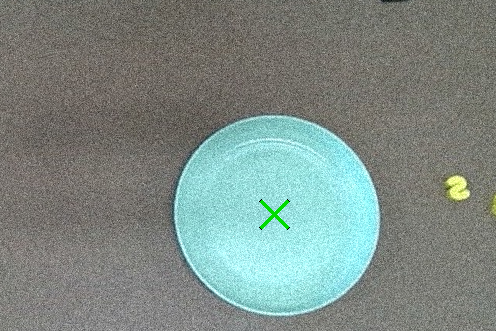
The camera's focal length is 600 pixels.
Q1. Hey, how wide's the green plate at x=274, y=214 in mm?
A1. 200

